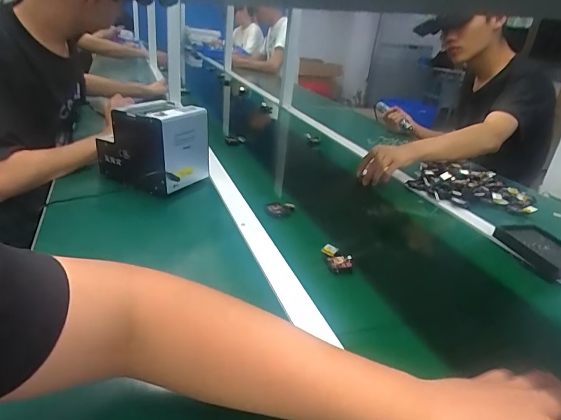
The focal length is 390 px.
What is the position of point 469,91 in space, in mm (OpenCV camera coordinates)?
(625, -391, 1294)

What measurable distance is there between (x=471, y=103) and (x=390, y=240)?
0.514m

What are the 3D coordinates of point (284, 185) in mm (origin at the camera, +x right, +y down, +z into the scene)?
(15, -83, 1336)

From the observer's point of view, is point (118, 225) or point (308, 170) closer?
point (118, 225)

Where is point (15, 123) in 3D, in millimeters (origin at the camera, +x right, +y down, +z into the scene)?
(-563, -185, 834)

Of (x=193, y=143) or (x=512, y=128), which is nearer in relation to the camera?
(x=193, y=143)

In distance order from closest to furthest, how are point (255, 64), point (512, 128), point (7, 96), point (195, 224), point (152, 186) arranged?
point (195, 224)
point (152, 186)
point (7, 96)
point (512, 128)
point (255, 64)

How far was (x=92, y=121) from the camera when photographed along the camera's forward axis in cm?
106.2

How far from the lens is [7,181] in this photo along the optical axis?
0.739 m

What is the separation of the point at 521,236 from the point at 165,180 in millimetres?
639

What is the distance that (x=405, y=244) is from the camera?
51.35 inches

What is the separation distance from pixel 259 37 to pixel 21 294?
79.24 inches

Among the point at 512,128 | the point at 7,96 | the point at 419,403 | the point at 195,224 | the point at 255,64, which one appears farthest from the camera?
the point at 255,64

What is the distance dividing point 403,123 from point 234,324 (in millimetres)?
1141

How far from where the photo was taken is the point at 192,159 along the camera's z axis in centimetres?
79.5

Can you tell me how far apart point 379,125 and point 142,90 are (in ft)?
2.877

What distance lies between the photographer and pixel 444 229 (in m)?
1.218

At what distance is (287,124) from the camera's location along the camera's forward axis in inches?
58.02

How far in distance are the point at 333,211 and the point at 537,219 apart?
2.096 ft

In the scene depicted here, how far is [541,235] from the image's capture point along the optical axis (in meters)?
0.693

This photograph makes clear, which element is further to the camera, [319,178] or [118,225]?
[319,178]

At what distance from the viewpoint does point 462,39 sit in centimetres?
109.3

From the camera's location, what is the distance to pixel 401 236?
1.287m
